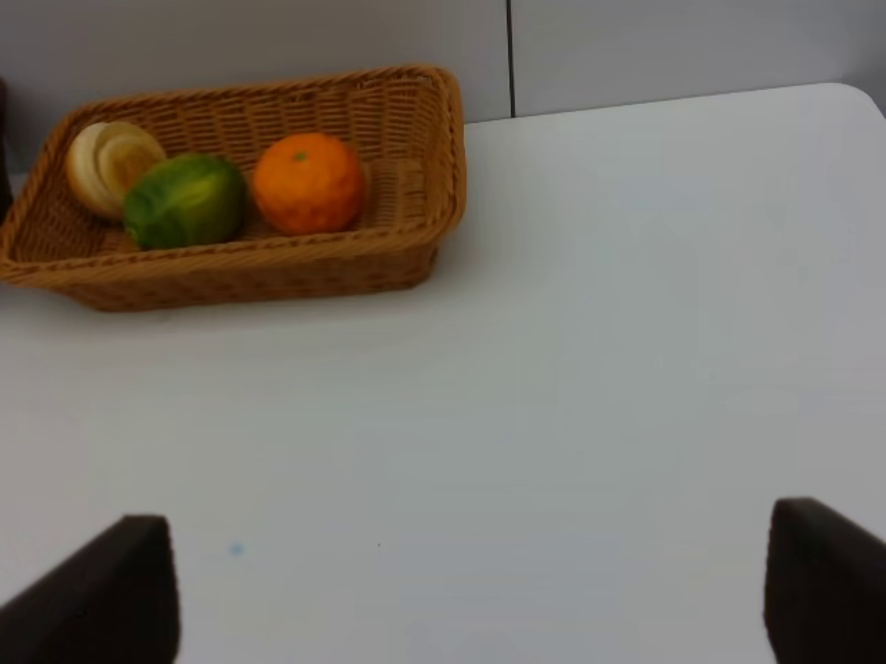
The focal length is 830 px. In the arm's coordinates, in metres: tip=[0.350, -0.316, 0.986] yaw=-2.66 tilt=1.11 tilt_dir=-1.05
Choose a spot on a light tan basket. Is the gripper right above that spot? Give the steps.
Light tan basket: pixel (223, 264)
Where the gripper would land: below the picture
Gap right in the picture ≈ -0.145 m
Gap up in the picture ≈ 0.289 m
Picture right, in the arm's axes = (cos(yaw), sin(yaw)) = (cos(-2.66), sin(-2.66)) = (-0.886, -0.463)
Picture up, in the arm's axes = (-sin(yaw), cos(yaw)) = (0.463, -0.886)
Move = gap right · picture right + gap up · picture up = -0.145 · (-0.886, -0.463) + 0.289 · (0.463, -0.886) = (0.262, -0.189) m
Target = tip + move = (0.350, -0.316) + (0.262, -0.189) = (0.612, -0.505) m
Distance to move = √(0.262² + (-0.189)²) = 0.323 m
Lined up (within 0.02 m)? 0.323 ≥ 0.02, so no
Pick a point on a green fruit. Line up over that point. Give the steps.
Green fruit: pixel (183, 199)
Where the gripper would land: below the picture
Gap right in the picture ≈ -0.181 m
Gap up in the picture ≈ 0.351 m
Picture right, in the arm's axes = (cos(yaw), sin(yaw)) = (cos(-2.66), sin(-2.66)) = (-0.886, -0.463)
Picture up, in the arm's axes = (-sin(yaw), cos(yaw)) = (0.463, -0.886)
Move = gap right · picture right + gap up · picture up = -0.181 · (-0.886, -0.463) + 0.351 · (0.463, -0.886) = (0.323, -0.227) m
Target = tip + move = (0.350, -0.316) + (0.323, -0.227) = (0.673, -0.543) m
Distance to move = √(0.323² + (-0.227)²) = 0.395 m
Already lined up (within 0.02 m)? 0.395 ≥ 0.02, so no
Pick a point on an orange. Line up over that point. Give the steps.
Orange: pixel (309, 180)
Where the gripper would land: below the picture
Gap right in the picture ≈ -0.106 m
Gap up in the picture ≈ 0.372 m
Picture right, in the arm's axes = (cos(yaw), sin(yaw)) = (cos(-2.66), sin(-2.66)) = (-0.886, -0.463)
Picture up, in the arm's axes = (-sin(yaw), cos(yaw)) = (0.463, -0.886)
Move = gap right · picture right + gap up · picture up = -0.106 · (-0.886, -0.463) + 0.372 · (0.463, -0.886) = (0.266, -0.281) m
Target = tip + move = (0.350, -0.316) + (0.266, -0.281) = (0.616, -0.597) m
Distance to move = √(0.266² + (-0.281)²) = 0.387 m
Already lined up (within 0.02 m)? 0.387 ≥ 0.02, so no
